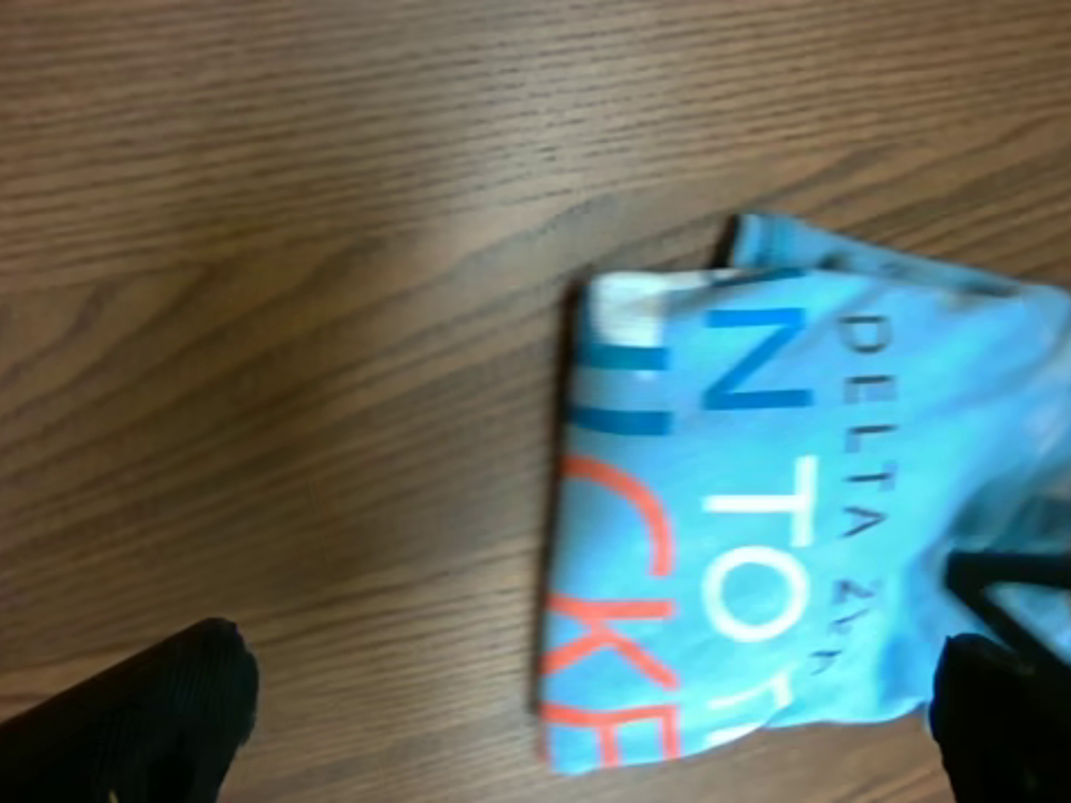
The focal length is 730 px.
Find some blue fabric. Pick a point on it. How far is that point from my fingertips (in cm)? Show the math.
Where the fingertips would meet: at (586, 659), depth ≈ 9.5 cm
Blue fabric: at (782, 614), depth ≈ 28.4 cm
Forward = object depth - fingertip depth = 28.4 - 9.5 = 18.9 cm
Right of the fingertips ≈ 7.5 cm
Down from the fingertips ≈ 4.9 cm
Straight-line distance = √(forward² + right² + down²) = √(18.9² + 7.5² + 4.9²) = 20.9 cm
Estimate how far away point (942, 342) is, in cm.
28.0
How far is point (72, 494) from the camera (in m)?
0.24
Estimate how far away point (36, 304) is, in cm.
22.5
